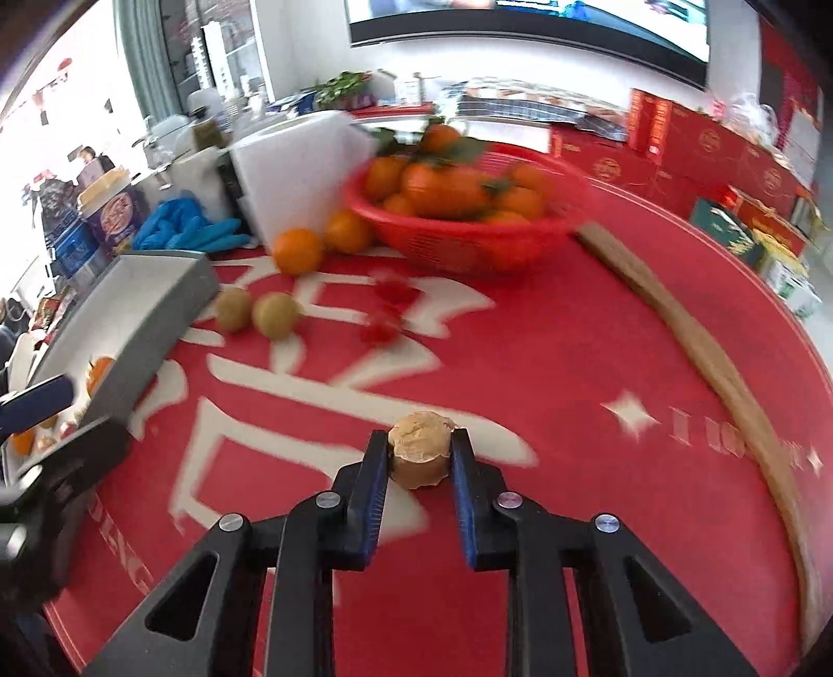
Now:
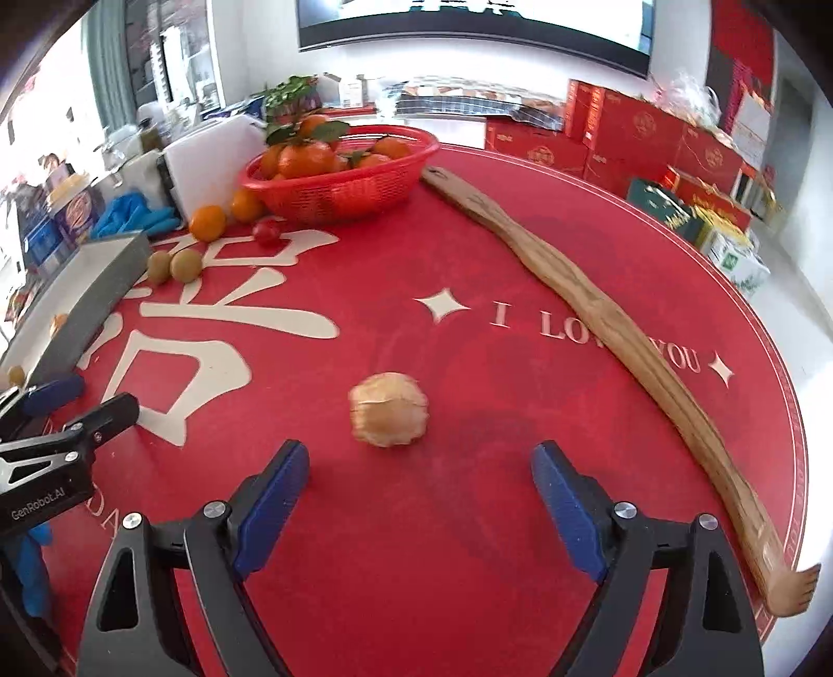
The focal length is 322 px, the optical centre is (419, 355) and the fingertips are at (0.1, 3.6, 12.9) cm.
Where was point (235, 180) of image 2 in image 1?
[329, 195]
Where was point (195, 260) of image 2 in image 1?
[288, 307]
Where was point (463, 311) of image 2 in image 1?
[651, 423]
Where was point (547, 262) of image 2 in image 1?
[711, 358]
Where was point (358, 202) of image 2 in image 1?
[520, 259]
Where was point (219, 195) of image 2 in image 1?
[309, 213]
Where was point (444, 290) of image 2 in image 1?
[626, 391]
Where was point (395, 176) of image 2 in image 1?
[566, 231]
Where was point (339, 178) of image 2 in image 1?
[507, 232]
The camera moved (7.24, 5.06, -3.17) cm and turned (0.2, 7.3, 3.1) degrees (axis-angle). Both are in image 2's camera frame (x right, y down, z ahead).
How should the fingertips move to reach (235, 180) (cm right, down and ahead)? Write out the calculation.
Same point in image 1: (329, 195)
Lens distortion: too large to triangulate
Depth ≈ 22.0 cm
Right of the camera ≈ -16.4 cm
Down from the camera ≈ -15.6 cm
Offset = (right, down, depth) - fingertips = (-16.4, -15.6, 22.0) - (0.1, 3.6, 12.9) = (-16.5, -19.2, 9.1) cm
Between the fingers? no
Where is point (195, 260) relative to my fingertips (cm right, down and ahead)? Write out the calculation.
Same point in image 1: (288, 307)
Lens distortion: too large to triangulate
Depth ≈ 18.6 cm
Right of the camera ≈ -16.4 cm
Down from the camera ≈ -7.0 cm
Offset = (right, down, depth) - fingertips = (-16.4, -7.0, 18.6) - (0.1, 3.6, 12.9) = (-16.5, -10.6, 5.7) cm
Between the fingers? no
